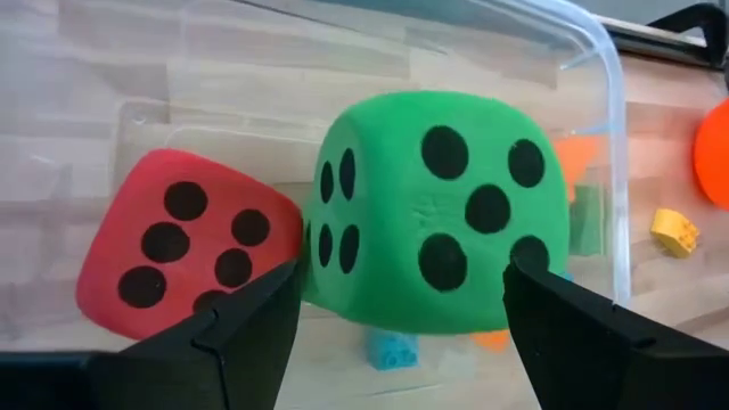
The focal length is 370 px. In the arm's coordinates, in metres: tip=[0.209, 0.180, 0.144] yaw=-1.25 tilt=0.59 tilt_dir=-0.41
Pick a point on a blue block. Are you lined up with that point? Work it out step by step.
Blue block: pixel (391, 345)
Going straight down, the gripper lands at: (401, 272)
Gap right in the image: about 0.067 m (measured in the arm's xy plane; from this camera angle, the point appears left of the landing spot)
Gap up in the image: about -0.065 m
Image right, in the arm's axes = (cos(yaw), sin(yaw)) = (cos(-1.25), sin(-1.25)) = (0.315, -0.949)
Image up, in the arm's axes = (-sin(yaw), cos(yaw)) = (0.949, 0.315)
Move = gap right * image right + gap up * image up = 0.067 * (0.315, -0.949) + (-0.065) * (0.949, 0.315) = (-0.041, -0.084) m
Goal = tip + move = (0.209, 0.180) + (-0.041, -0.084) = (0.168, 0.096) m
Length of the move = sqrt((-0.041)^2 + (-0.084)^2) = 0.093 m
Lined up (within 0.02 m)? 0.093 >= 0.02, so no
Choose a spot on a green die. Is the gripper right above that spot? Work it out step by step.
Green die: pixel (439, 198)
Going straight down, the gripper lands at: (401, 272)
Gap right in the image: about 0.010 m
Gap up in the image: about 0.022 m
Image right, in the arm's axes = (cos(yaw), sin(yaw)) = (cos(-1.25), sin(-1.25)) = (0.315, -0.949)
Image up, in the arm's axes = (-sin(yaw), cos(yaw)) = (0.949, 0.315)
Move = gap right * image right + gap up * image up = 0.010 * (0.315, -0.949) + 0.022 * (0.949, 0.315) = (0.024, -0.003) m
Goal = tip + move = (0.209, 0.180) + (0.024, -0.003) = (0.233, 0.177) m
Length of the move = sqrt(0.024^2 + (-0.003)^2) = 0.024 m
Lined up (within 0.02 m)? 0.024 >= 0.02, so no
